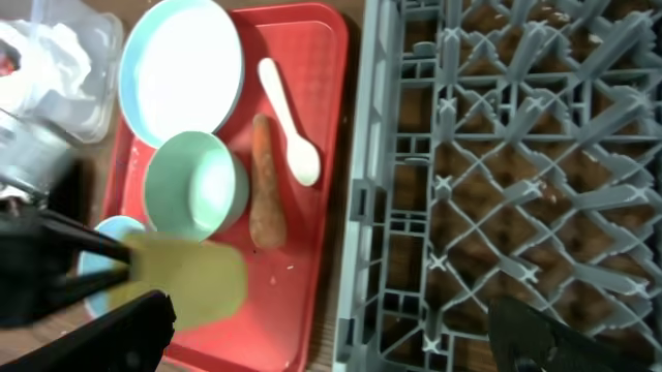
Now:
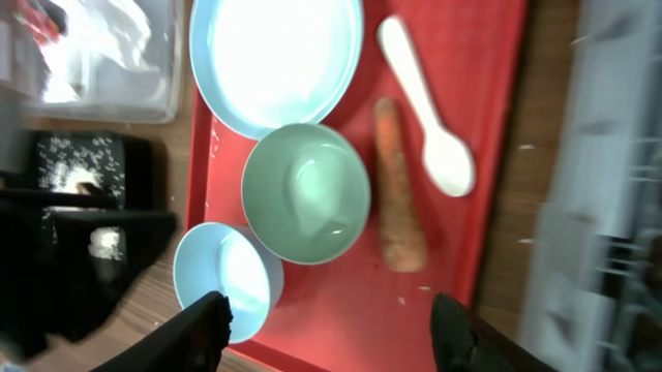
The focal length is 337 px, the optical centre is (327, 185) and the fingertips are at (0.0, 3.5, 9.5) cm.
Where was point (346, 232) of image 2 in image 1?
[226, 219]
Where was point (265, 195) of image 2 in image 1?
[163, 191]
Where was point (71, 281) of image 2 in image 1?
out of view
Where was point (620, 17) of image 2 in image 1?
[375, 53]
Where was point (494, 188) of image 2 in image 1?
[336, 179]
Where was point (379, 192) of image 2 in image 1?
[252, 186]
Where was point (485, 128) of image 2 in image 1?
[327, 135]
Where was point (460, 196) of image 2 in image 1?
[311, 185]
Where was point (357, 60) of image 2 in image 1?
[241, 87]
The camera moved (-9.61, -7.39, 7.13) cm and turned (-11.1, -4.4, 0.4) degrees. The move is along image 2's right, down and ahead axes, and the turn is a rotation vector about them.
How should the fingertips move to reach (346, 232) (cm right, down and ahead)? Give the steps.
In image 1: (226, 219)
Lens distortion: small
Corrected for the turn = (226, 219) rotated by (11.1, 4.4, -0.4) degrees = (254, 154)
Shift in x = 254 - 346 = -92 px
Pixels from centre = 254 - 327 = -73 px
Depth = (focal length * move right - pixels from centre * move ahead) / shift = (337 * (-9.61) - (-73) * 7.13) / (-92) = (-3238.57 - (-520.49)) / (-92) = -2718.08 / (-92) = 29.5 cm
Right of the camera = (x - centre x) * depth / focal length = (346 - 327) * 29.5 / 337 = 1.7 cm
Down from the camera = (y - centre y) * depth / focal length = (232 - 185) * 29.5 / 337 = 4.1 cm
From the fingertips = (right, down, depth) - fingertips = (1.7, 4.1, 29.5) - (0.0, 3.5, 9.5) = (1.7, 0.6, 20.0) cm
Would the fingertips close on that exact spot? no
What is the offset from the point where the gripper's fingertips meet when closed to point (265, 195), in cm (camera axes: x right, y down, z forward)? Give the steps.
In image 1: (163, 191)
Lens distortion: small
Corrected for the turn = (163, 191) rotated by (11.1, 4.4, -0.4) degrees = (192, 127)
Shift in x = 192 - 265 = -73 px
Pixels from centre = 192 - 327 = -135 px
Depth = (focal length * move right - pixels from centre * move ahead) / shift = (337 * (-9.61) - (-135) * 7.13) / (-73) = (-3238.57 - (-962.55)) / (-73) = -2276.02 / (-73) = 31.2 cm
Right of the camera = (x - centre x) * depth / focal length = (265 - 327) * 31.2 / 337 = -5.7 cm
Down from the camera = (y - centre y) * depth / focal length = (195 - 185) * 31.2 / 337 = 0.9 cm
From the fingertips = (right, down, depth) - fingertips = (-5.7, 0.9, 31.2) - (0.0, 3.5, 9.5) = (-5.7, -2.6, 21.7) cm
Would the fingertips close on that exact spot? no
